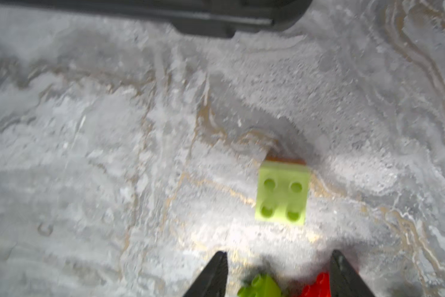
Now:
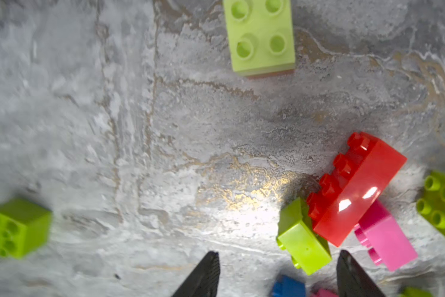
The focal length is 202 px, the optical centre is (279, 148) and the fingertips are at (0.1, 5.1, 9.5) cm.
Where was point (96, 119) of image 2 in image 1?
[121, 190]
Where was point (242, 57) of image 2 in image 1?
[263, 215]
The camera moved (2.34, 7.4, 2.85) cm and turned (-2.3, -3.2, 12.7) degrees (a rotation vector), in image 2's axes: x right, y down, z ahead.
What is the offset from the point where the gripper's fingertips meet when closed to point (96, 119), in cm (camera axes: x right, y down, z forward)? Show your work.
Match in image 1: (121, 190)
Lens distortion: small
Without the rotation = (121, 190) rotated by (2.3, 3.2, -12.7) degrees = (151, 211)
Shift in y = 211 - 119 = 92 px
Pixels from centre = 211 - 148 = 63 px
Depth = (focal length * move down - pixels from centre * move ahead) / shift = (202 * 7.4 - 63 * 2.85) / 92 = (1494.8 - 179.55) / 92 = 1315.25 / 92 = 14.3 cm
Right of the camera = (x - centre x) * depth / focal length = (96 - 279) * 14.3 / 202 = -13.0 cm
Down from the camera = (y - centre y) * depth / focal length = (119 - 148) * 14.3 / 202 = -2.1 cm
Offset = (right, down, depth) - fingertips = (-13.0, -2.1, 14.3) - (0.1, 5.1, 9.5) = (-13.1, -7.2, 4.8) cm
Between the fingers? no
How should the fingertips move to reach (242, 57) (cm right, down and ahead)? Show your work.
Match in image 1: (263, 215)
Lens distortion: small, but non-square pixels can throw off triangulation
Depth: about 9.7 cm
Right of the camera: about -1.8 cm
Down from the camera: about -4.0 cm
Offset = (right, down, depth) - fingertips = (-1.8, -4.0, 9.7) - (0.1, 5.1, 9.5) = (-1.9, -9.1, 0.2) cm
Between the fingers? no
